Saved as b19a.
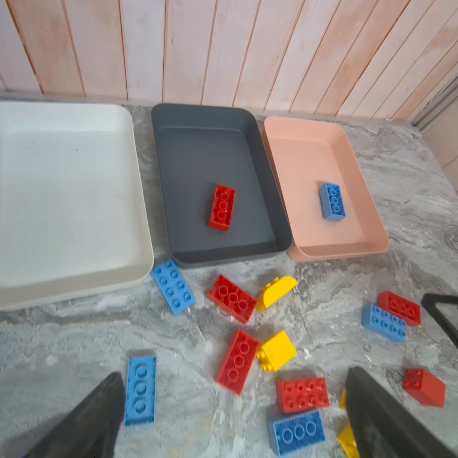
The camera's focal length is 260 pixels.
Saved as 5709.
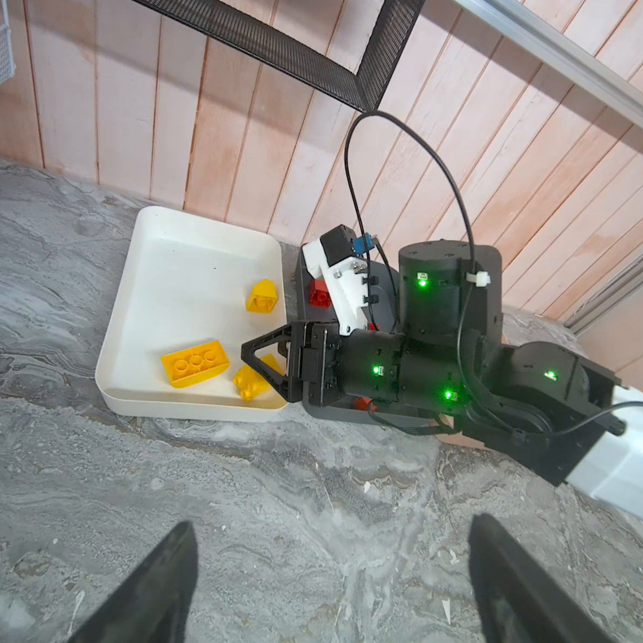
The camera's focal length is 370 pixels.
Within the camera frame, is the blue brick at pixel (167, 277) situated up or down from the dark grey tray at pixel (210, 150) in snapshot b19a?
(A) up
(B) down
B
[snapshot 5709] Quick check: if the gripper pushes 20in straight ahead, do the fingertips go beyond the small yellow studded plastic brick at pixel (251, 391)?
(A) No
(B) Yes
B
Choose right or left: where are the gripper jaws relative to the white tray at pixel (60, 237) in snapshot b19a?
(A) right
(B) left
A
